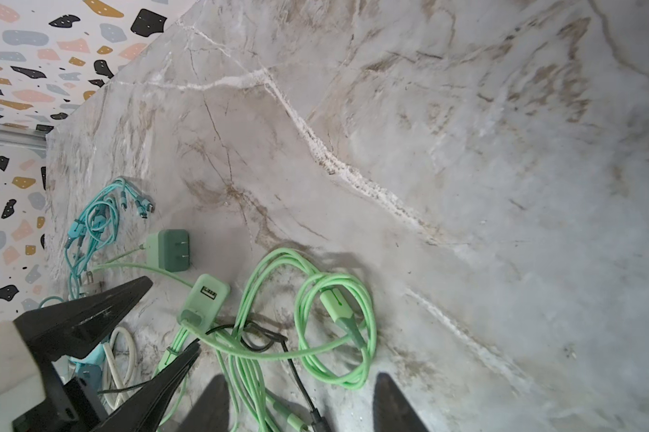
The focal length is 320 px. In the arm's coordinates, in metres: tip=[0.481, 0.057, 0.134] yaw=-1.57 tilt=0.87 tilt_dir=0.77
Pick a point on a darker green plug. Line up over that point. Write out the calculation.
Darker green plug: pixel (171, 248)
Going straight down, the gripper lands at: (431, 325)
Error right in the image ≈ -0.247 m
Error up in the image ≈ 0.040 m
Image right, in the arm's axes = (cos(yaw), sin(yaw)) = (cos(-1.57), sin(-1.57)) = (0.001, -1.000)
Image up, in the arm's axes = (-sin(yaw), cos(yaw)) = (1.000, 0.001)
Move = error right × image right + error up × image up = -0.247 × (0.001, -1.000) + 0.040 × (1.000, 0.001) = (0.040, 0.247) m
Goal = tip + move = (0.481, 0.057) + (0.040, 0.247) = (0.521, 0.304) m
Length of the move = √(0.040² + 0.247²) = 0.250 m
Already lined up (within 0.02 m)? 0.250 ≥ 0.02, so no
